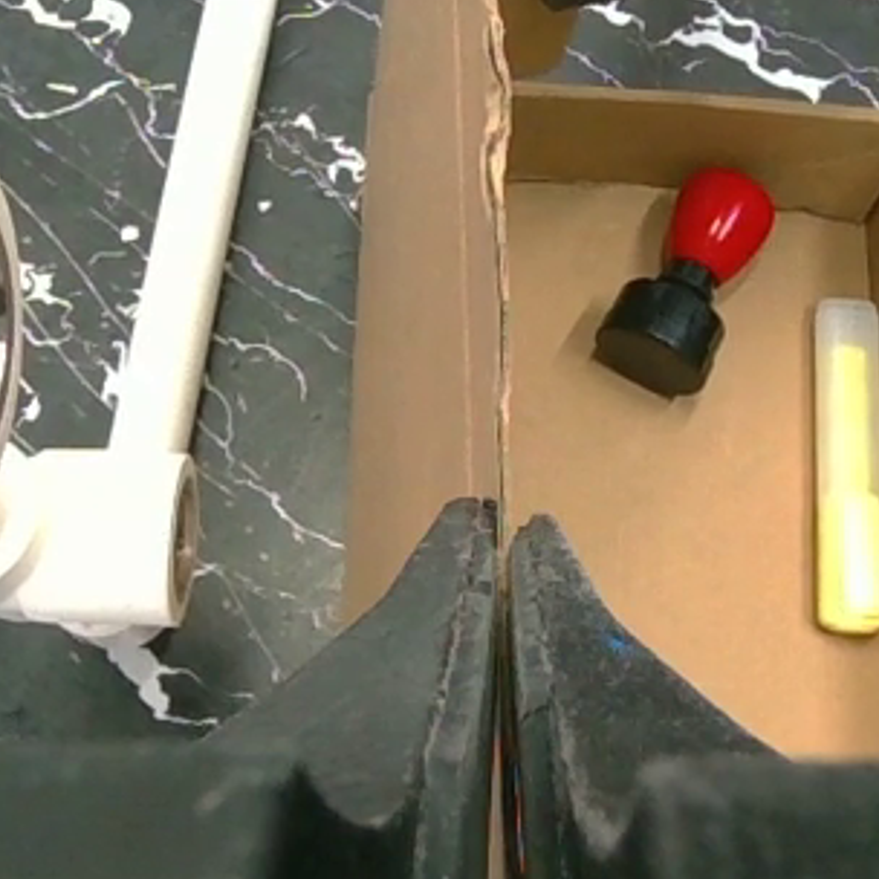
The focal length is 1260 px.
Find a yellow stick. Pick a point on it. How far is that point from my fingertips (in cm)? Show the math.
Where the fingertips would meet: pixel (500, 531), depth ≈ 14.9 cm
Yellow stick: pixel (851, 464), depth ≈ 40.9 cm
Forward = object depth − fingertip depth = 40.9 − 14.9 = 26.0 cm
Right of the fingertips ≈ 11.1 cm
Down from the fingertips ≈ 0.9 cm
Distance = √(forward² + right² + down²) = √(26.0² + 11.1² + 0.9²) = 28.3 cm
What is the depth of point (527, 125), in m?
0.420
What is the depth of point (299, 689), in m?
0.089
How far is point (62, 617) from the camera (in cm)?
26.5
